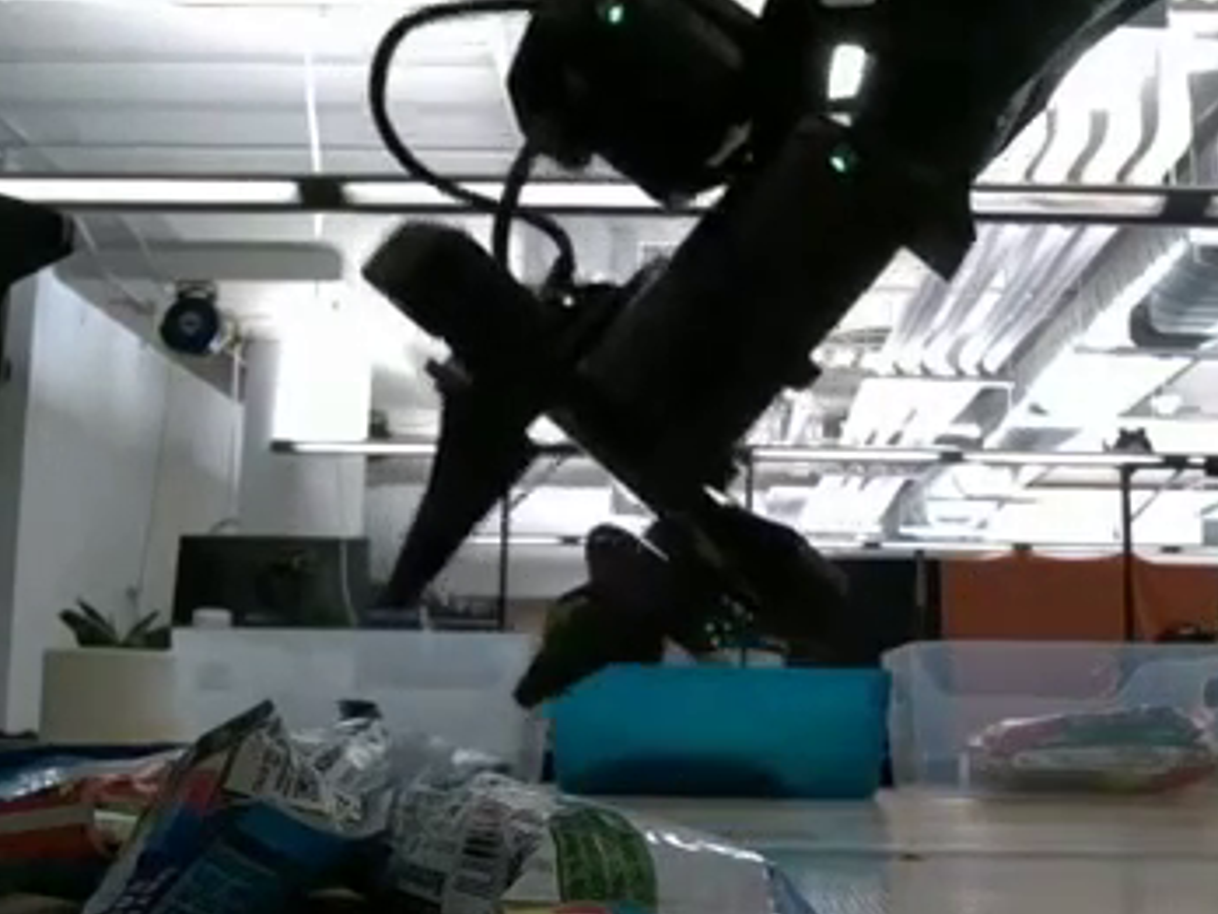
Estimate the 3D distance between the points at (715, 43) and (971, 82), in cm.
7.9
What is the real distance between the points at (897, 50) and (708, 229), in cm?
8.0
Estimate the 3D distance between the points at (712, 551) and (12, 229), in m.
0.234
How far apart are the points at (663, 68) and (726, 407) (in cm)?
10.5
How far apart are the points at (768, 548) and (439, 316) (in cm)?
13.5
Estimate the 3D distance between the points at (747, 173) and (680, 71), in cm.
3.6
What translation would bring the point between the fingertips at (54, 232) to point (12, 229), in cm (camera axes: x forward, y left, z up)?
-0.7, 0.9, -0.1
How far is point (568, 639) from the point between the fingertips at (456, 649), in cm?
3.7
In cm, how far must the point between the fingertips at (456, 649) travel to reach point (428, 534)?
4.7
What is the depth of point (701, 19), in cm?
35.9
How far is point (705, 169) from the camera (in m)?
0.370
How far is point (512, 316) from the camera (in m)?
0.314
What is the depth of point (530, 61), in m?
0.364
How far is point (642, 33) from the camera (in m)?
0.351
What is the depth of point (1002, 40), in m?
0.344
